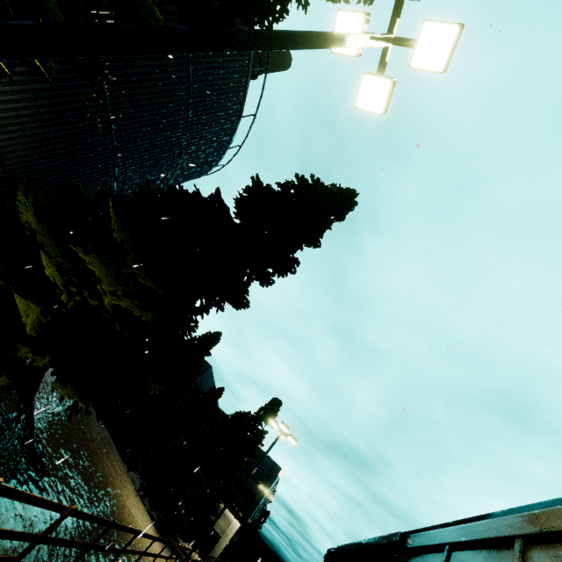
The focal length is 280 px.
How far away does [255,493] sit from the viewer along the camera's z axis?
45719mm

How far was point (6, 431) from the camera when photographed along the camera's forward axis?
24.7ft

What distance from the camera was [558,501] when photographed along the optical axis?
2438 mm

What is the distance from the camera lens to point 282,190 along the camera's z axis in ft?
43.1

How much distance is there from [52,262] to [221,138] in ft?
32.1

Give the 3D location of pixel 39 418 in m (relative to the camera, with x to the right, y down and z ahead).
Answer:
(-8.84, 5.04, 10.30)

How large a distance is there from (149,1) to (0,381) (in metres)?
7.91

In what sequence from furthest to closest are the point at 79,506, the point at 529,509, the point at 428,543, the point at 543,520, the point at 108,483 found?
the point at 108,483
the point at 79,506
the point at 428,543
the point at 529,509
the point at 543,520

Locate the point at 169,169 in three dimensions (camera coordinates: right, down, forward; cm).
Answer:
(-524, -524, 1314)

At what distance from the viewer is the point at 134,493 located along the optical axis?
19750 mm

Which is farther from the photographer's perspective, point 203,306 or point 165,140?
point 165,140

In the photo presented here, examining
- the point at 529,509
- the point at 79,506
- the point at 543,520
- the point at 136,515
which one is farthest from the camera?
the point at 136,515

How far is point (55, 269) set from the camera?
691 centimetres

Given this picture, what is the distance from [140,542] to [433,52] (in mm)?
21100

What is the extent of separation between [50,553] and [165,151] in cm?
1298

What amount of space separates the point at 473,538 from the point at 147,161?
13.8 meters

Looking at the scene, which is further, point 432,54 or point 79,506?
point 79,506

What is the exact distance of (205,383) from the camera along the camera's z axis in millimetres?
45312

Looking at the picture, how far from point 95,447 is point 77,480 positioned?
6524 mm

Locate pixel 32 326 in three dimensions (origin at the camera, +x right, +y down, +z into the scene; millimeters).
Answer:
(-5359, 977, 6070)

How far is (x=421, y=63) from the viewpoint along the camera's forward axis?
17.3 feet

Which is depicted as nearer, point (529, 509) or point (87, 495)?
point (529, 509)

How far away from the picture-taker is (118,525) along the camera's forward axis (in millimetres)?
7977
